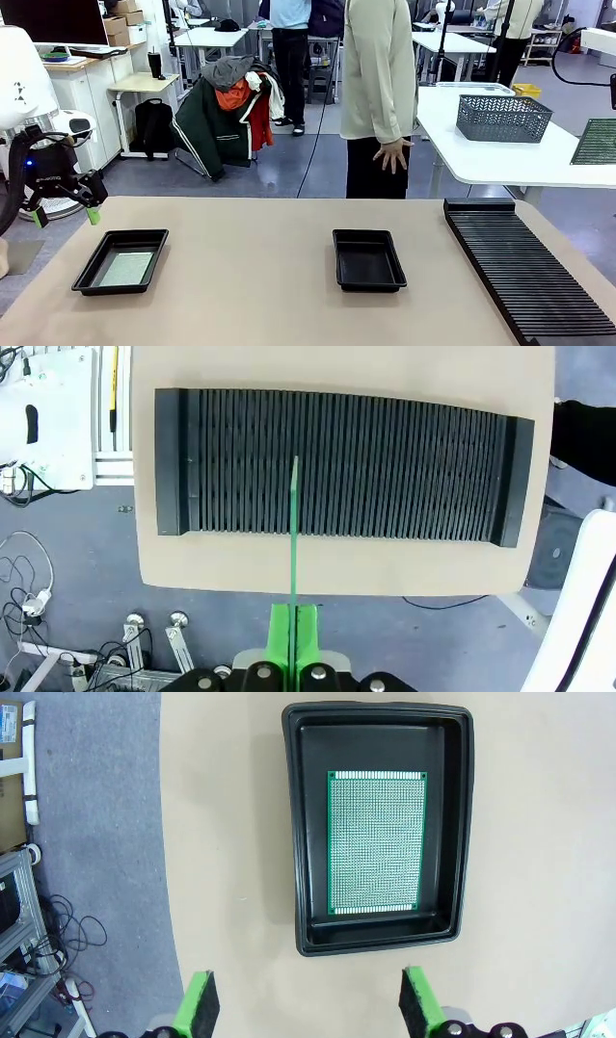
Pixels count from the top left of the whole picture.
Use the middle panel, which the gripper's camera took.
the black slotted rack located at column 393, row 471 measured width: 7.0in
the black slotted rack located at column 393, row 471 z distance from camera: 18.2in
